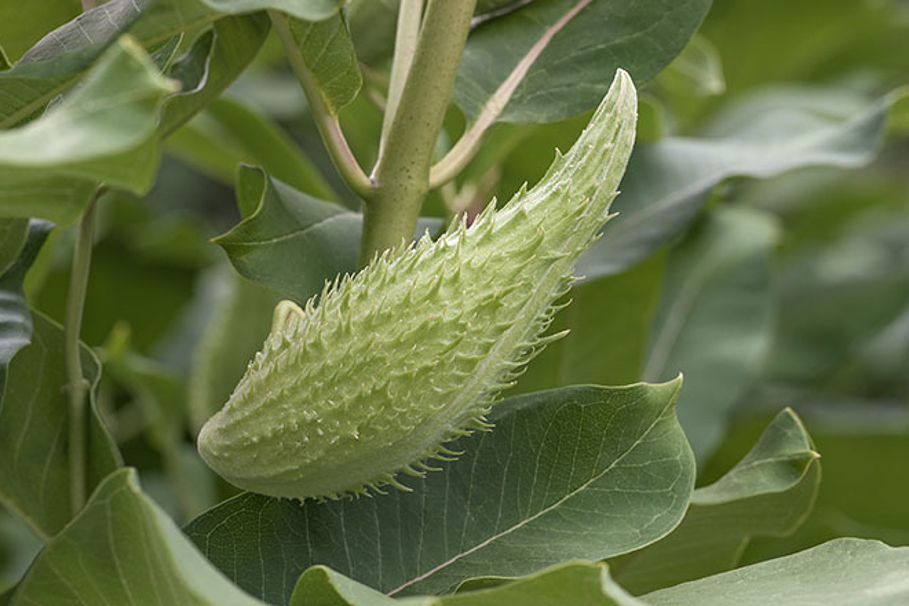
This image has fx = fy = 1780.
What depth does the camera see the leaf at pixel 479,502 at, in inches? Around 13.0 in.
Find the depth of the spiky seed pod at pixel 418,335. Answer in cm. Around 29.6 cm.
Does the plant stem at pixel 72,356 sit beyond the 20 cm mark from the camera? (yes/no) Yes.
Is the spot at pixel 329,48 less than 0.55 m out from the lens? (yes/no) Yes.
